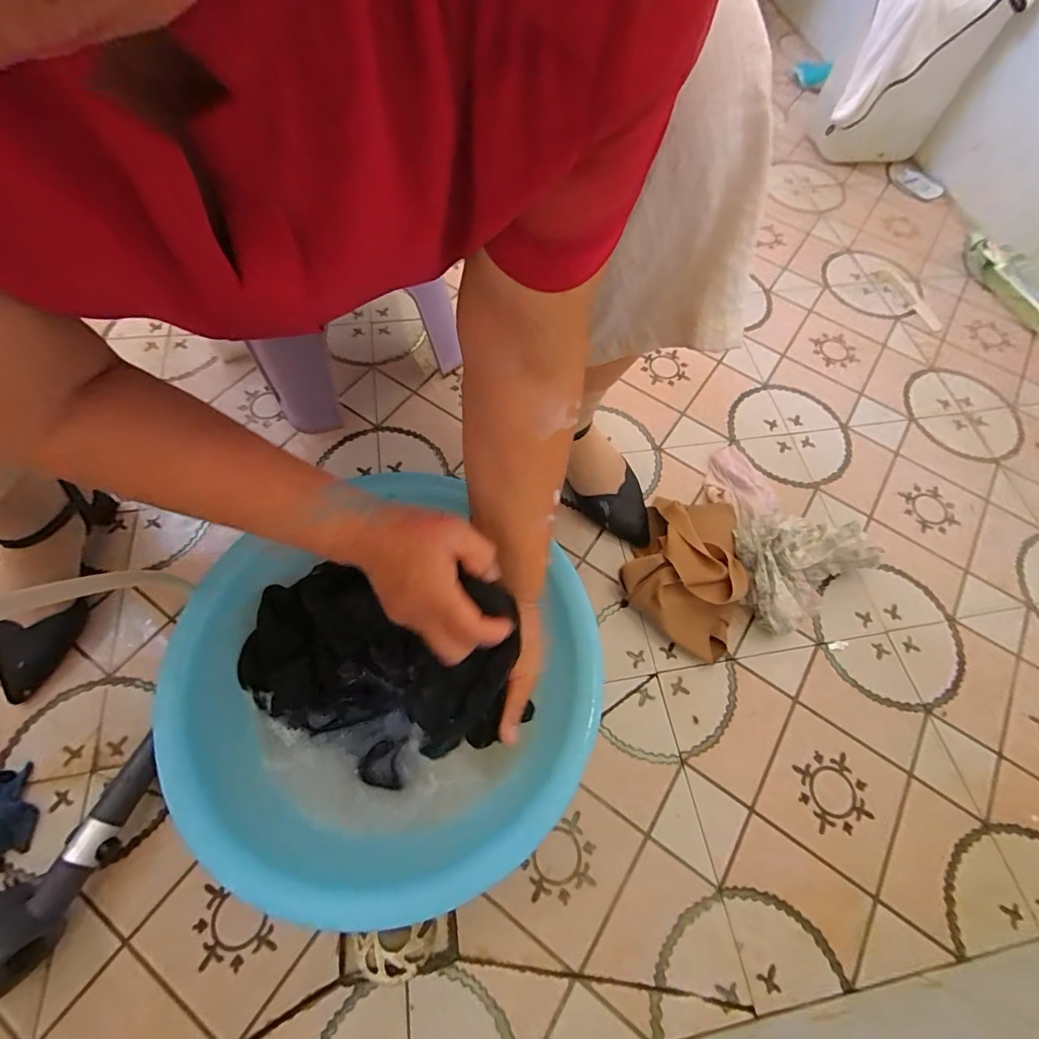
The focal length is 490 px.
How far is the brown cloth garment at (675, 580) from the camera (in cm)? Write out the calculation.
Opposite edges: (706, 501), (706, 663)
True span ≈ 19.4 cm
Span in pixels = 663 - 501 = 162 px
Distance from the camera = focal length * true span / span in pixels = 490 * 19.4 / 162 = 58.7 cm
